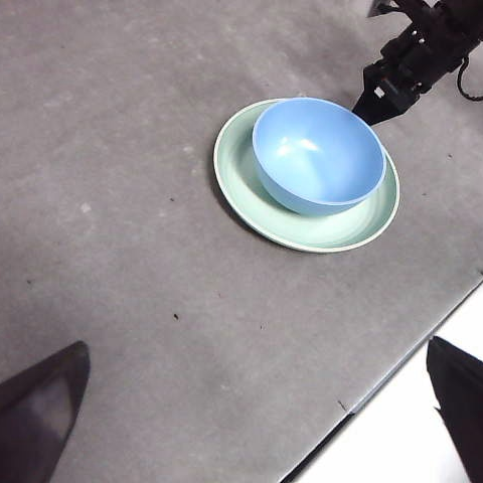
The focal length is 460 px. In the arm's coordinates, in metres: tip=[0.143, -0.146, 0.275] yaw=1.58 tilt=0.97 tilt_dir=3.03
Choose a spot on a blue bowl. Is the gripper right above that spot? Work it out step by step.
Blue bowl: pixel (318, 152)
Going straight down, the gripper lands at: (202, 480)
Error right in the picture ≈ 0.108 m
Error up in the picture ≈ 0.330 m
Picture right, in the arm's axes = (cos(yaw), sin(yaw)) = (cos(1.58), sin(1.58)) = (-0.009, 1.000)
Picture up, in the arm's axes = (-sin(yaw), cos(yaw)) = (-1.000, -0.009)
Move = error right * picture right + error up * picture up = 0.108 * (-0.009, 1.000) + 0.330 * (-1.000, -0.009) = (-0.331, 0.105) m
New position = tip + move = (0.143, -0.146) + (-0.331, 0.105) = (-0.188, -0.041) m
Length of the move = sqrt((-0.331)^2 + 0.105^2) = 0.347 m
Lined up (within 0.02 m)? 0.347 >= 0.02, so no
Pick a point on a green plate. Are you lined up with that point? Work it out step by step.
Green plate: pixel (242, 191)
Going straight down, the gripper lands at: (202, 480)
Error right in the picture ≈ 0.021 m
Error up in the picture ≈ 0.260 m
Picture right, in the arm's axes = (cos(yaw), sin(yaw)) = (cos(1.58), sin(1.58)) = (-0.009, 1.000)
Picture up, in the arm's axes = (-sin(yaw), cos(yaw)) = (-1.000, -0.009)
Move = error right * picture right + error up * picture up = 0.021 * (-0.009, 1.000) + 0.260 * (-1.000, -0.009) = (-0.260, 0.019) m
New position = tip + move = (0.143, -0.146) + (-0.260, 0.019) = (-0.117, -0.127) m
Length of the move = sqrt((-0.260)^2 + 0.019^2) = 0.261 m
Lined up (within 0.02 m)? 0.261 >= 0.02, so no
